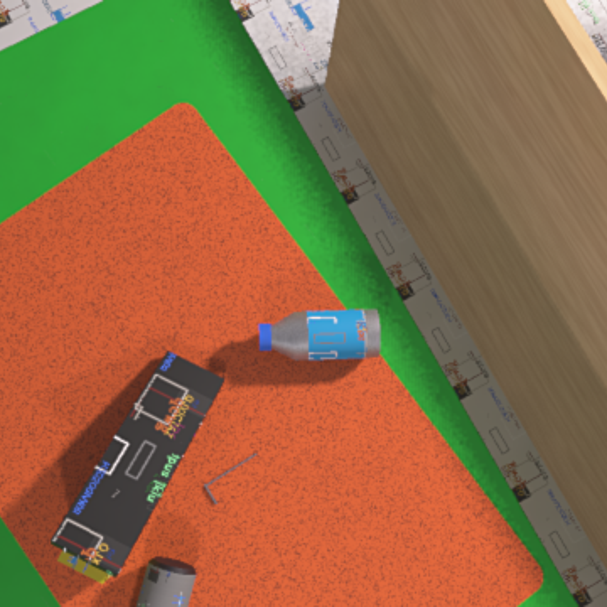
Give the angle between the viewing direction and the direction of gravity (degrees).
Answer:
9°
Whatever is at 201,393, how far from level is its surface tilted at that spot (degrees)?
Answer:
25°
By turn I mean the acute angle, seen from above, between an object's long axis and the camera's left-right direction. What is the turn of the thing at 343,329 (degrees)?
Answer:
2°
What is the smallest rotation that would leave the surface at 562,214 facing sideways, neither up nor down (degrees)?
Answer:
0°
